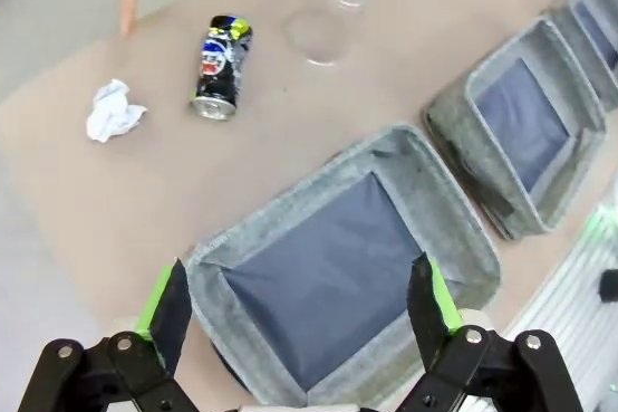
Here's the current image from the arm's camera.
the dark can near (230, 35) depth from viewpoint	43 cm
